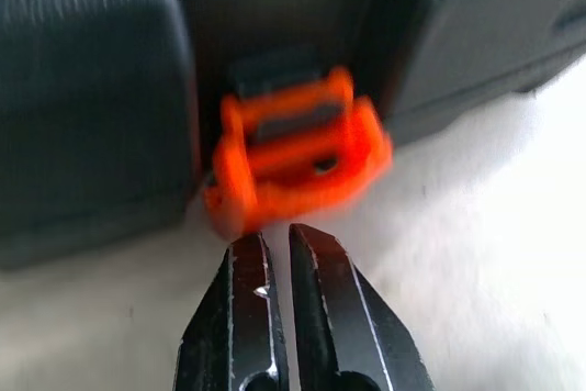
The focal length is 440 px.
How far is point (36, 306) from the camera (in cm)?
9.9
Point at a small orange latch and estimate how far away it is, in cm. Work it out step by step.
Location: (296, 156)
Edges: (213, 173), (379, 120)
Size in pixels = sqrt((379 - 213)^2 + (173 - 120)^2) = 174 px
Physical size ≈ 3.2 cm
Depth = focal length * physical size / size in pixels = 440 * 3.2 / 174 = 8.1 cm
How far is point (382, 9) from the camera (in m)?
0.071
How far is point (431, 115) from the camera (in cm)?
9.6
